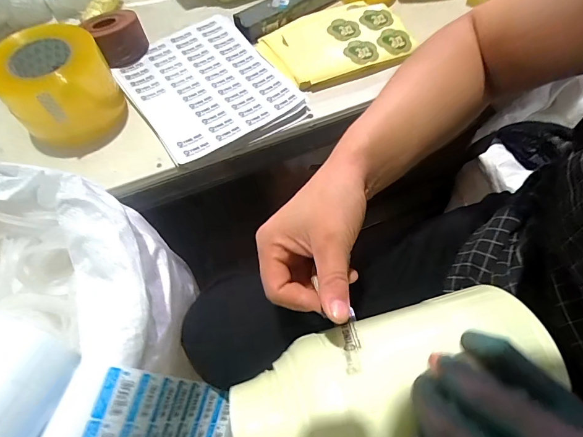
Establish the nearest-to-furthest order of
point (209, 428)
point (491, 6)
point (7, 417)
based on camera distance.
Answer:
point (7, 417) → point (491, 6) → point (209, 428)

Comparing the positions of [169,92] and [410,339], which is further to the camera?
[169,92]

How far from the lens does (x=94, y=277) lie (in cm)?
31.7

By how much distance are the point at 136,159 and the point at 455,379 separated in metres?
0.500

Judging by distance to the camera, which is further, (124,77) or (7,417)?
(124,77)

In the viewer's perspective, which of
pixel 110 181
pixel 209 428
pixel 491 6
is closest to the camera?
pixel 491 6

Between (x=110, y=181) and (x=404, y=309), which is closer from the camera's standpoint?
(x=404, y=309)

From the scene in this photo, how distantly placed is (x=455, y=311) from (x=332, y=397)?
0.412ft

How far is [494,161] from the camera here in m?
0.678

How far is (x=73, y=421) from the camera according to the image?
0.249m

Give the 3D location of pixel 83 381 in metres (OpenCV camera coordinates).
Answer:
(-0.157, 0.123, 0.269)

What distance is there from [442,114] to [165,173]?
0.349m

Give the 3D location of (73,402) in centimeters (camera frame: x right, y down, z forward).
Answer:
(-15.9, 13.5, 25.9)

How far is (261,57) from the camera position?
57.4 cm

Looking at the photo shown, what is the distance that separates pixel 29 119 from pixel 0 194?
0.180 m

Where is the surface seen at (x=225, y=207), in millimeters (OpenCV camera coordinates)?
(-188, -30, 1025)

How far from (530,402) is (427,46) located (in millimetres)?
311

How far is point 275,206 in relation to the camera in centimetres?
108.7

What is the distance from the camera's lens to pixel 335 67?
21.95 inches

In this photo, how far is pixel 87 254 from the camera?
1.058 ft

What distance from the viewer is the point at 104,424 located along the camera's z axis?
254 millimetres

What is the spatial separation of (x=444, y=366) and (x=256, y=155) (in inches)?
15.96

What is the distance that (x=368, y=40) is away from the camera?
0.598m
